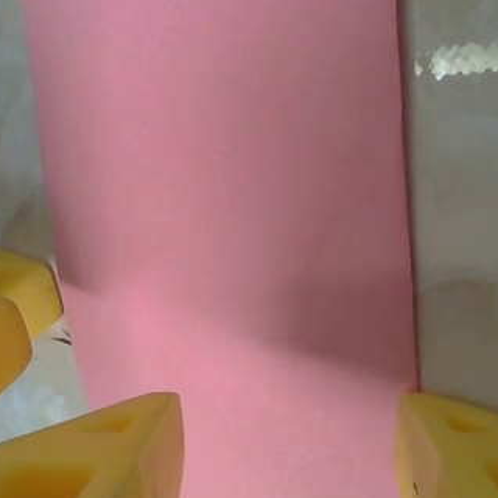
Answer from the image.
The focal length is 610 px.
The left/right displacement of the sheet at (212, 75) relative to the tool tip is 0.013 m left.
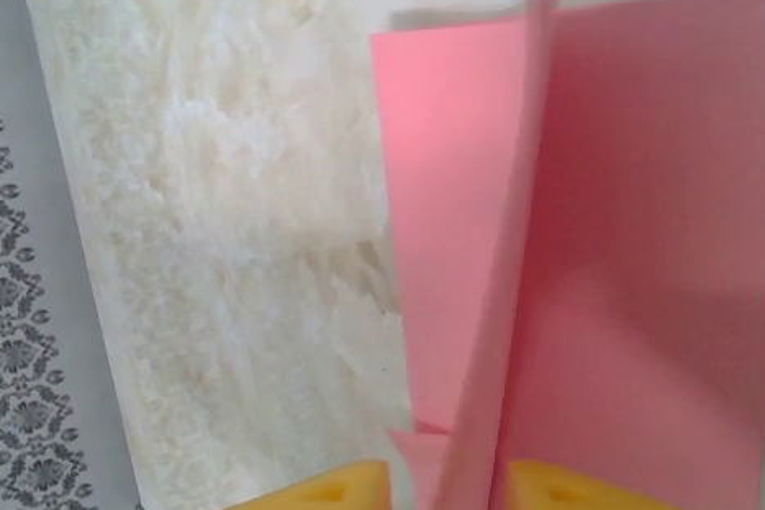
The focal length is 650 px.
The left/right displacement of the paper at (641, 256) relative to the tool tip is 0.033 m right.
